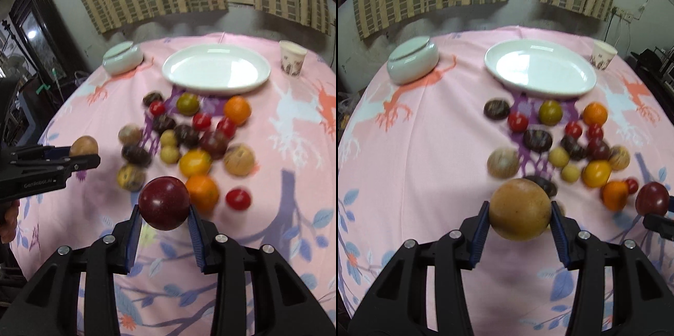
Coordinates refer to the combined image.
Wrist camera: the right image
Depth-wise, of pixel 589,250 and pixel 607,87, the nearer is pixel 589,250.
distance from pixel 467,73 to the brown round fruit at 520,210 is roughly 32 cm
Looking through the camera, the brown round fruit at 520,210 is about 10 cm away.
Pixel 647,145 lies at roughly 24 cm from the camera.
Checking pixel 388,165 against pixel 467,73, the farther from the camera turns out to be pixel 467,73.
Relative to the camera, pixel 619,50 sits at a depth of 77 cm.
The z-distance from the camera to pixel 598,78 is 32 cm.
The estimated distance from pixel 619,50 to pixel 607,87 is 110 cm.
